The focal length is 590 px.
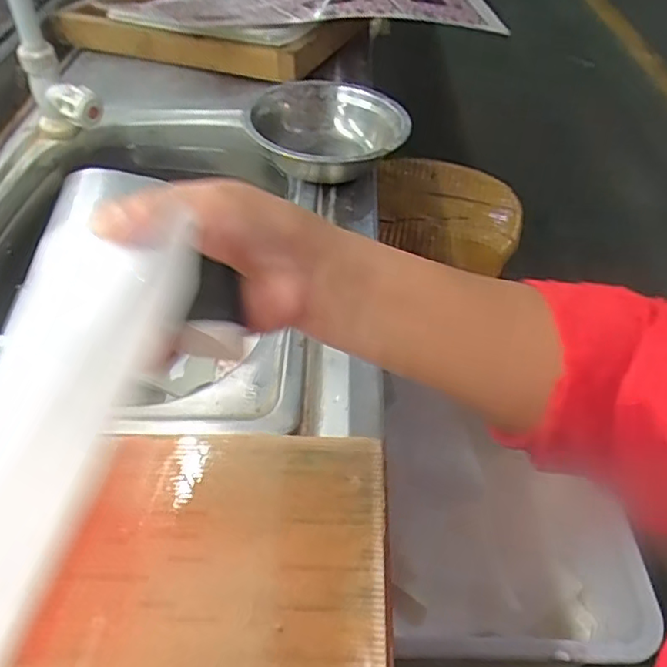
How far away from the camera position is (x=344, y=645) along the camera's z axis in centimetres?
29.8

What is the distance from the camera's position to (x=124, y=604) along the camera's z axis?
0.32 metres

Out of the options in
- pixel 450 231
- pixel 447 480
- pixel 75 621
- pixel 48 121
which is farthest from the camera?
pixel 450 231

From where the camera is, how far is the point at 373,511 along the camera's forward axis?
34.8cm

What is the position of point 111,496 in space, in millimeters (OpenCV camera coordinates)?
(-135, 99, 360)

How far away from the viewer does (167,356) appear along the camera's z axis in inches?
11.73

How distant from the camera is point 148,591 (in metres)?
0.32

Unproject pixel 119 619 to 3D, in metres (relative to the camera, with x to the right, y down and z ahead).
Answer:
(-0.112, 0.150, 0.310)

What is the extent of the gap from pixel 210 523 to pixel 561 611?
2.149 ft

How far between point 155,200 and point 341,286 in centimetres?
9.5

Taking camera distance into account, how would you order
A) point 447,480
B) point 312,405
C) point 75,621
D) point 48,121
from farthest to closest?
point 447,480, point 48,121, point 312,405, point 75,621

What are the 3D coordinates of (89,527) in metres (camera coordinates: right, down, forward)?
(-0.143, 0.114, 0.346)

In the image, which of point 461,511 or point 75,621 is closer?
point 75,621

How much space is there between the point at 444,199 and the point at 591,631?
0.70m

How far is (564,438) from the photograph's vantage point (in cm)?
30.5

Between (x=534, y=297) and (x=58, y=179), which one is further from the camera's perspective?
(x=58, y=179)

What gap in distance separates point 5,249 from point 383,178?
68.3cm

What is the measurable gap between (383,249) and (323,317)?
0.05m

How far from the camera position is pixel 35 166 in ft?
2.17

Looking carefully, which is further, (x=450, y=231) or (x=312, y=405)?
(x=450, y=231)

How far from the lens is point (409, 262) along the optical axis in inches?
12.49

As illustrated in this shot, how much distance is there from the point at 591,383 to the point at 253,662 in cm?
22.2

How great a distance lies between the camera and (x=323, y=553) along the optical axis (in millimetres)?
331
